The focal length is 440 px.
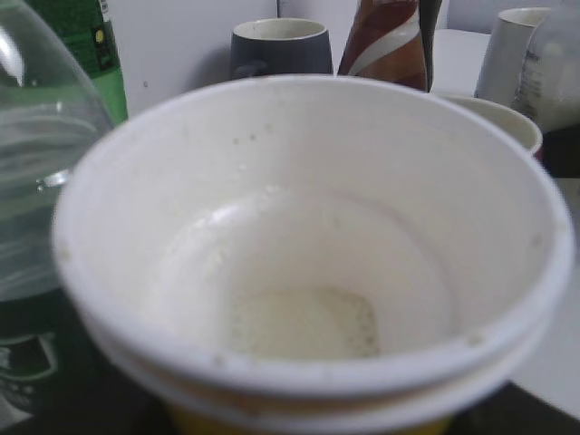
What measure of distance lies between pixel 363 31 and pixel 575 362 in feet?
0.631

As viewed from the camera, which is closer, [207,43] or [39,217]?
[39,217]

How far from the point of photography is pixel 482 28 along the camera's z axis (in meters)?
0.692

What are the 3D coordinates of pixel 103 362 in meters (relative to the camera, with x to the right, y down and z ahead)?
(-0.059, 0.051, 0.143)

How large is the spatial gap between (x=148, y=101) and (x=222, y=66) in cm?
8.6

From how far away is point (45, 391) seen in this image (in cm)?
13.8

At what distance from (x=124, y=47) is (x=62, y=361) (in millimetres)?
267

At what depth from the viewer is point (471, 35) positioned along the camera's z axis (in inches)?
25.67

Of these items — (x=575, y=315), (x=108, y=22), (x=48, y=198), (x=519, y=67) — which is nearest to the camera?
(x=48, y=198)

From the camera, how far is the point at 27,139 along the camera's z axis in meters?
0.113

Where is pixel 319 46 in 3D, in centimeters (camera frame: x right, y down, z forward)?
(2.3, -12.2, 34.9)

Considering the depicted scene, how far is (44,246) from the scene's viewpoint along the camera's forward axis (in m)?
0.119

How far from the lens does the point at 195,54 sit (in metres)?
0.391

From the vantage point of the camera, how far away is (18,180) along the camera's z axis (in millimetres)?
113

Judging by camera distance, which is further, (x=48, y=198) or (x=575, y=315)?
(x=575, y=315)

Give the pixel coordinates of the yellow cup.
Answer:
[308,245]

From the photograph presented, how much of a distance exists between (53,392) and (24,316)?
0.032 m

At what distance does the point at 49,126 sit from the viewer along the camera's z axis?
11.7cm
